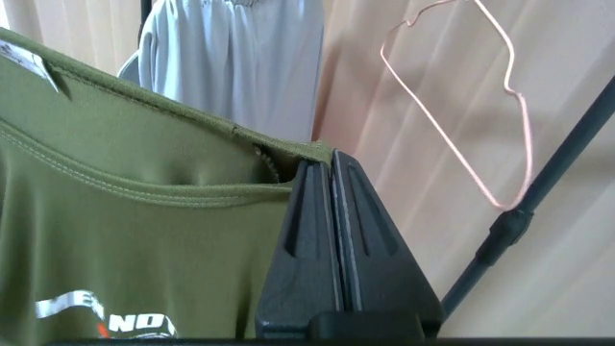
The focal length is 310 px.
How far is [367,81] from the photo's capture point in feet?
2.19

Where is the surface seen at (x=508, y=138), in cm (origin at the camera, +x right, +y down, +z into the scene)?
(38.9, -7.2, 60.3)

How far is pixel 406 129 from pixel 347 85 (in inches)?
6.33

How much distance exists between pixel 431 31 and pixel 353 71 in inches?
6.59

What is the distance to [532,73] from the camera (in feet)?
1.77

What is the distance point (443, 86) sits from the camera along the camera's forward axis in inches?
23.95

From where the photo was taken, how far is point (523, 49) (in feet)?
1.74

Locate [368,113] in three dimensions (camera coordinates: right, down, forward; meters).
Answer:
(0.138, -0.138, 0.700)

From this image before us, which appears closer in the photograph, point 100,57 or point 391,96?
point 391,96

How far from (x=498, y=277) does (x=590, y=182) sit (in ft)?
0.99

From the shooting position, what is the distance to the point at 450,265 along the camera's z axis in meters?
0.79

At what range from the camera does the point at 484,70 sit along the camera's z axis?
22.33 inches

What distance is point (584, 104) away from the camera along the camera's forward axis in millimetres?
530

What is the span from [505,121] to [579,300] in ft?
1.54

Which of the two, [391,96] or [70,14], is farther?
[70,14]

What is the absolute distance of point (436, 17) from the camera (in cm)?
56.0

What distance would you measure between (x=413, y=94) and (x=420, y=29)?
0.403 feet

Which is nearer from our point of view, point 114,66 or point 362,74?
point 362,74

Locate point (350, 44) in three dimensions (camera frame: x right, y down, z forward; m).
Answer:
(0.090, -0.269, 0.644)

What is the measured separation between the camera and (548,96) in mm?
544

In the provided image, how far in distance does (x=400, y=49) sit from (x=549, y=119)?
296 millimetres
